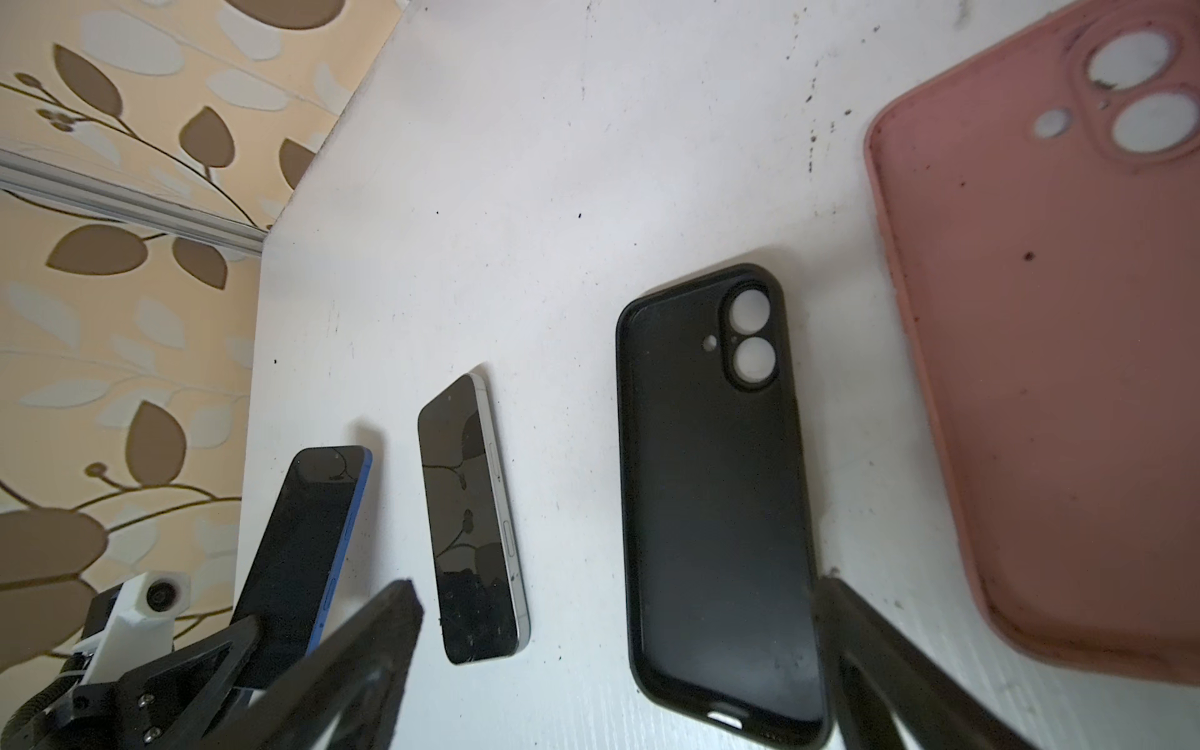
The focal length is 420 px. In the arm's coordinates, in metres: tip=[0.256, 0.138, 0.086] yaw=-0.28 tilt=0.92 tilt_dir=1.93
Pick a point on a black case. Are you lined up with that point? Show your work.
Black case: at (714, 498)
Where the gripper would land if lowered straight down: (736, 553)
Error right in the picture ≈ -0.007 m
Error up in the picture ≈ 0.017 m
Picture right, in the arm's axes = (cos(yaw), sin(yaw)) = (cos(-0.28), sin(-0.28)) = (0.961, -0.276)
Picture up, in the arm's axes = (-sin(yaw), cos(yaw)) = (0.276, 0.961)
Move = error right × picture right + error up × picture up = -0.007 × (0.961, -0.276) + 0.017 × (0.276, 0.961) = (-0.002, 0.018) m
Target = tip + move = (0.256, 0.138) + (-0.002, 0.018) = (0.254, 0.156) m
Length of the move = √((-0.002)² + 0.018²) = 0.018 m
Lined up (within 0.02 m)? 0.018 < 0.02, so yes
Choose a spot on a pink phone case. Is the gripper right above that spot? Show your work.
Pink phone case: at (1044, 235)
Where the gripper would land if lowered straight down: (736, 553)
Error right in the picture ≈ 0.093 m
Error up in the picture ≈ 0.084 m
Picture right, in the arm's axes = (cos(yaw), sin(yaw)) = (cos(-0.28), sin(-0.28)) = (0.961, -0.276)
Picture up, in the arm's axes = (-sin(yaw), cos(yaw)) = (0.276, 0.961)
Move = error right × picture right + error up × picture up = 0.093 × (0.961, -0.276) + 0.084 × (0.276, 0.961) = (0.113, 0.055) m
Target = tip + move = (0.256, 0.138) + (0.113, 0.055) = (0.369, 0.193) m
Length of the move = √(0.113² + 0.055²) = 0.126 m
Lined up (within 0.02 m)? 0.126 ≥ 0.02, so no
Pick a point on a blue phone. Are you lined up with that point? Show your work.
Blue phone: at (289, 587)
Where the gripper would land if lowered straight down: (736, 553)
Error right in the picture ≈ -0.307 m
Error up in the picture ≈ -0.046 m
Picture right, in the arm's axes = (cos(yaw), sin(yaw)) = (cos(-0.28), sin(-0.28)) = (0.961, -0.276)
Picture up, in the arm's axes = (-sin(yaw), cos(yaw)) = (0.276, 0.961)
Move = error right × picture right + error up × picture up = -0.307 × (0.961, -0.276) + (-0.046) × (0.276, 0.961) = (-0.308, 0.041) m
Target = tip + move = (0.256, 0.138) + (-0.308, 0.041) = (-0.052, 0.179) m
Length of the move = √((-0.308)² + 0.041²) = 0.311 m
Lined up (within 0.02 m)? 0.311 ≥ 0.02, so no
